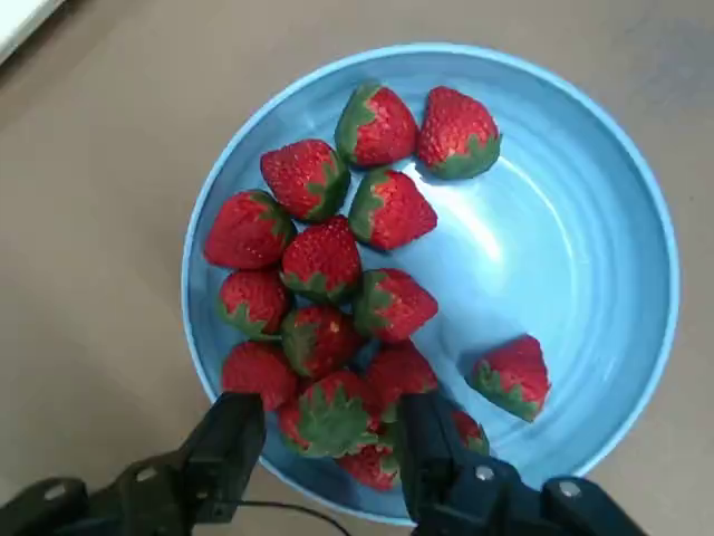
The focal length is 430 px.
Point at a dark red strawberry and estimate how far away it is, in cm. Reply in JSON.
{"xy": [251, 231], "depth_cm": 16.9}
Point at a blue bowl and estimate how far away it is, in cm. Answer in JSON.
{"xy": [551, 246], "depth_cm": 18.6}
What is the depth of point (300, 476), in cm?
19.2
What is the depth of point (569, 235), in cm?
18.4
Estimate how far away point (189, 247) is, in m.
0.176
